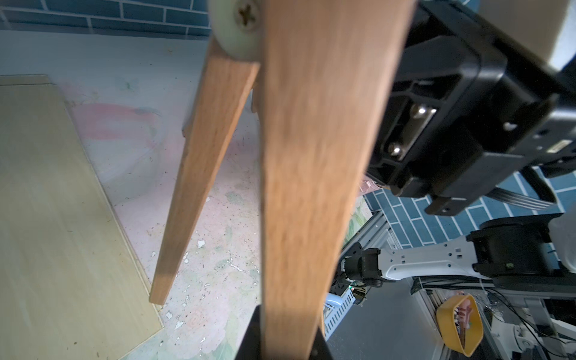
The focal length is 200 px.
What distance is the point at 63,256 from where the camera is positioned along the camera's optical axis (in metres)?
0.32

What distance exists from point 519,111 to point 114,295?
0.48 m

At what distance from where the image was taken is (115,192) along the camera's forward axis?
0.38 m

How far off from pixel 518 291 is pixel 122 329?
61.1 centimetres

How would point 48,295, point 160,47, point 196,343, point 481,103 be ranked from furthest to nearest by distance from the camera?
1. point 160,47
2. point 196,343
3. point 48,295
4. point 481,103

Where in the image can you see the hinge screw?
(246, 19)

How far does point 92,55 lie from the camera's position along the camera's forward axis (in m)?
0.42

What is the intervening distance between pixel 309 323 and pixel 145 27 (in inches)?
27.83

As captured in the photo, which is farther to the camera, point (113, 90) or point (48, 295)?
point (113, 90)

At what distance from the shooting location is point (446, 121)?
0.08 metres

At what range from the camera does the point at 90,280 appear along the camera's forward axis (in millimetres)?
324

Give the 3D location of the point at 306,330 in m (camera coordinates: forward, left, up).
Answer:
(0.065, -0.008, -0.042)

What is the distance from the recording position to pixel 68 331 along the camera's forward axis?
298mm

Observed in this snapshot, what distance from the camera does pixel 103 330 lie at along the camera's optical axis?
0.32m

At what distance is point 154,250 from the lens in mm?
384

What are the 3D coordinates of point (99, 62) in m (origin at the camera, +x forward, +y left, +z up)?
(0.423, 0.381, 0.256)

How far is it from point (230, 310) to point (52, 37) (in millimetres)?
617

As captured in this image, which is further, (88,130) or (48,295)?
(88,130)
